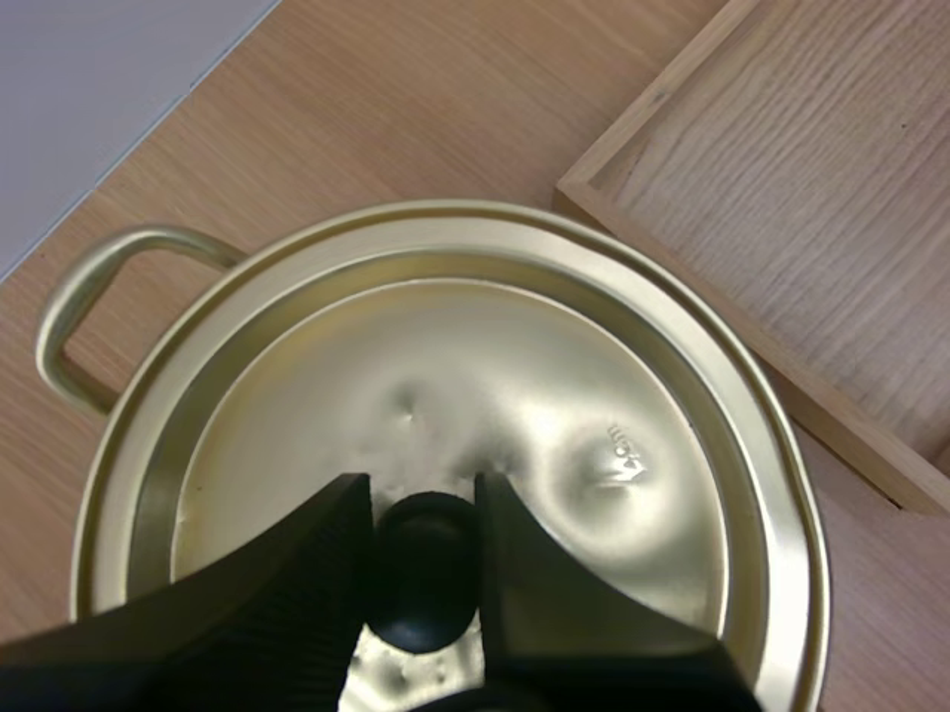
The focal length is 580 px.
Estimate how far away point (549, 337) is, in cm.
13.8
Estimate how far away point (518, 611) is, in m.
0.065
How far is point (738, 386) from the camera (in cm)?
13.2
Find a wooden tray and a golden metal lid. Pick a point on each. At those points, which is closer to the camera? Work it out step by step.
Wooden tray: at (780, 162), depth ≈ 20.5 cm
Golden metal lid: at (426, 344), depth ≈ 14.0 cm
Depths: 14.0 < 20.5
Closer to the camera: golden metal lid
